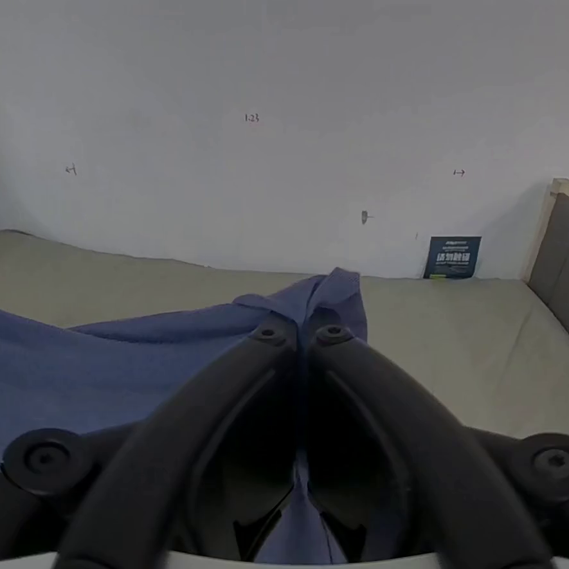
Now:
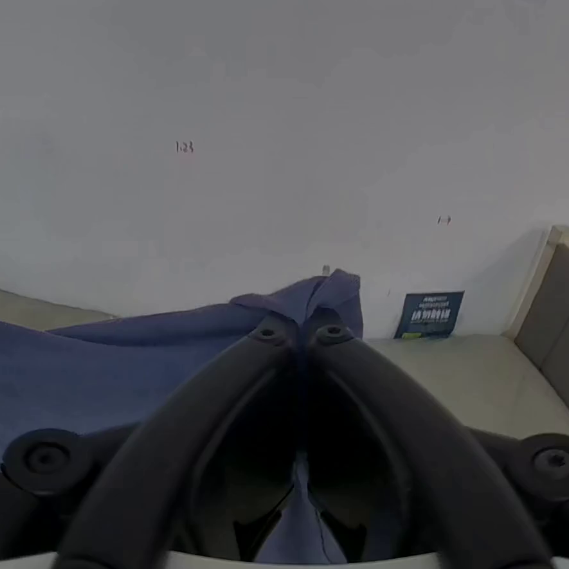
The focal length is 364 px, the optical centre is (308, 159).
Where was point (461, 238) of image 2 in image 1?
[474, 189]
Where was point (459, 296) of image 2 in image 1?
[477, 241]
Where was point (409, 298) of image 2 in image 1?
[433, 241]
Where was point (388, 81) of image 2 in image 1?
[406, 61]
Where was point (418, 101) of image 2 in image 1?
[430, 76]
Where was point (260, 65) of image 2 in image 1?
[307, 53]
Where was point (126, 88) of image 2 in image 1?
[203, 74]
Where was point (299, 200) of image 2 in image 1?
[340, 157]
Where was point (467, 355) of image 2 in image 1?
[486, 298]
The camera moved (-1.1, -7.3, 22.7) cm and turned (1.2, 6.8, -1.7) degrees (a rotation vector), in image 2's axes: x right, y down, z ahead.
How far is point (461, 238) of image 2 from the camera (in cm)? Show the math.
In image 1: (474, 189)
Lens distortion: too large to triangulate
Estimated depth ≈ 85.0 cm
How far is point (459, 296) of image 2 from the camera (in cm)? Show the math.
In image 1: (477, 241)
Lens distortion: too large to triangulate
Estimated depth ≈ 90.2 cm
